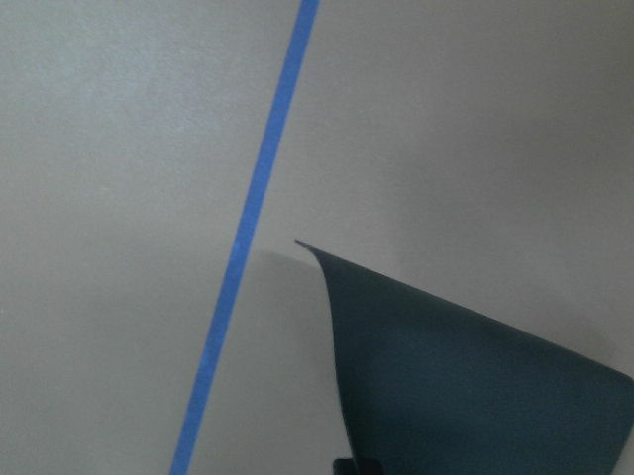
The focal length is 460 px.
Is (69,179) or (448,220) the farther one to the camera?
(69,179)

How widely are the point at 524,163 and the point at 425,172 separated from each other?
0.164 ft

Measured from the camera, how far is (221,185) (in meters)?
0.25

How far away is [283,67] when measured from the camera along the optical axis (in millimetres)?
250

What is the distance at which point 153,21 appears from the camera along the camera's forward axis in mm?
260

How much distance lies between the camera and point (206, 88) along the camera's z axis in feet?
0.84

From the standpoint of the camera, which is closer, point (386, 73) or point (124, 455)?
point (386, 73)

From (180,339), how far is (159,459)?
0.07 meters

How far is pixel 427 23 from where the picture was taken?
23.7cm

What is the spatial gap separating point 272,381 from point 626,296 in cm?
18.7

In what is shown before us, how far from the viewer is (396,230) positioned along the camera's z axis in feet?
0.79

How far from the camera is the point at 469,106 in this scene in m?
0.24

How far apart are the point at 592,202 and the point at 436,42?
0.11 meters

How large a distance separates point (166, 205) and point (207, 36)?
9.8 cm

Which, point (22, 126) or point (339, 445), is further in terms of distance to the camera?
point (22, 126)

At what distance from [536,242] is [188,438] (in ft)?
0.71

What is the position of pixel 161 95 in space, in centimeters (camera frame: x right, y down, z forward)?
(-8.8, -8.0, 25.9)

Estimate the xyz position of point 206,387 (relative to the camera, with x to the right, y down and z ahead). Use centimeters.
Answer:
(-6.2, 8.5, 25.7)

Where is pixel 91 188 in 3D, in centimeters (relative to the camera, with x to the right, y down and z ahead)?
(-13.1, -2.7, 26.5)

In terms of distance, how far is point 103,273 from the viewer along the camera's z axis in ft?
0.87

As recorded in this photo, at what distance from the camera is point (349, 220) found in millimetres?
245
